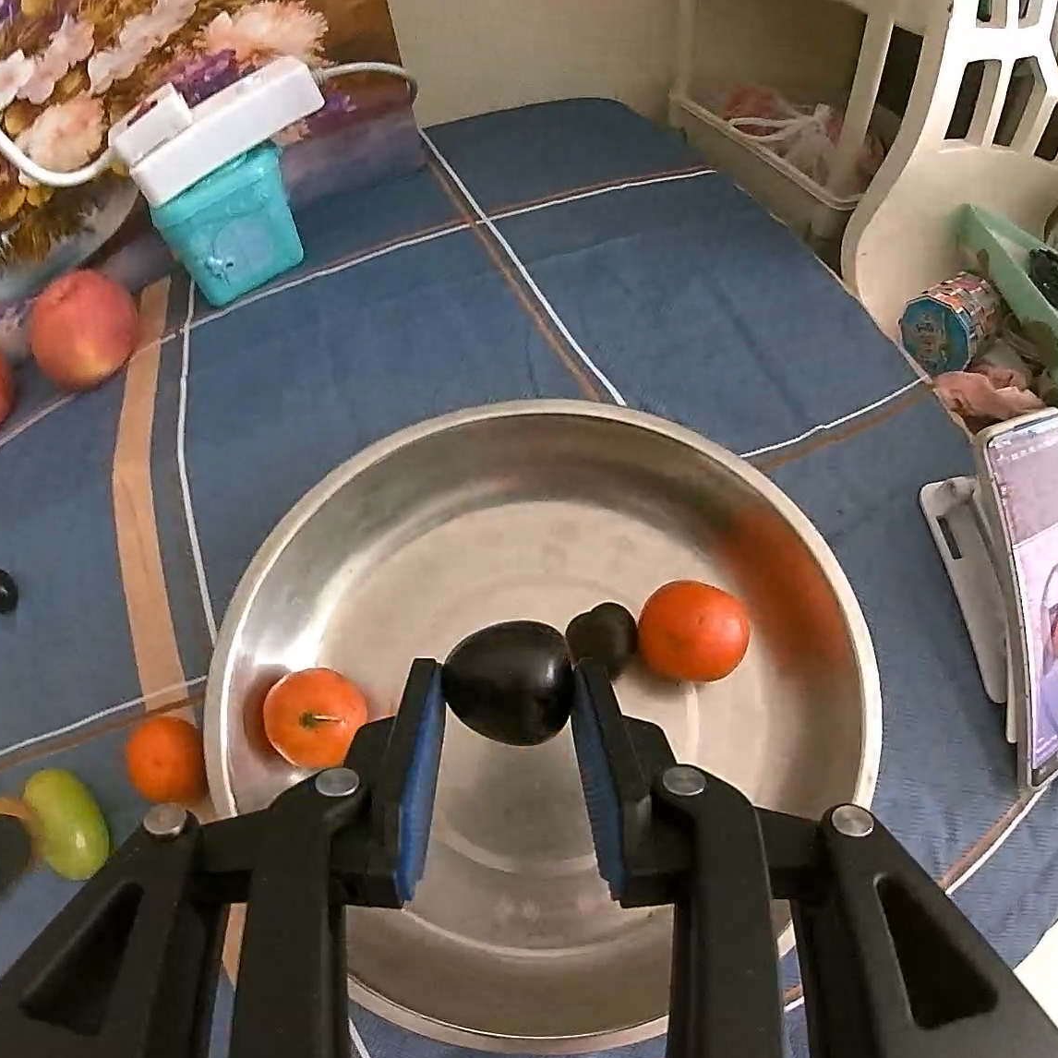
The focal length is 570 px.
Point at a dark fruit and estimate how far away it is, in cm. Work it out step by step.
Pixel: (506, 680)
Opposite edges: (441, 683), (573, 683)
Apparent span = 573 - 441 = 132 px
Actual span ≈ 2.7 cm
Depth = focal length × actual span / apparent span = 570 × 2.7 / 132 = 11.7 cm
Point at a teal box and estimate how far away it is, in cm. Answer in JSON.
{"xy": [229, 226], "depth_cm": 27.0}
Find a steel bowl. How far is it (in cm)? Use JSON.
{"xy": [542, 510], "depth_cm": 23.0}
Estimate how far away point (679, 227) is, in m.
0.311
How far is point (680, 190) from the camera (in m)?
0.331
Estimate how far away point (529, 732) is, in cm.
11.1
